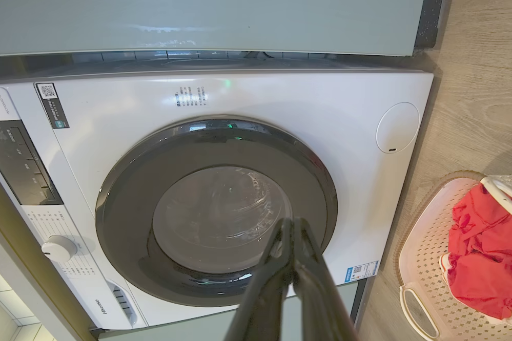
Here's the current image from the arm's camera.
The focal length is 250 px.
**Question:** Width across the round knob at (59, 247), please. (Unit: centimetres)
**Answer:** 5.3 cm

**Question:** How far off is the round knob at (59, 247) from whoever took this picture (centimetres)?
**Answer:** 46.1 cm

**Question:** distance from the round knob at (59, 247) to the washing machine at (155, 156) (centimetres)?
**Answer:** 27.5 cm

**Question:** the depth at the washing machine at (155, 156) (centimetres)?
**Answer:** 40.8 cm

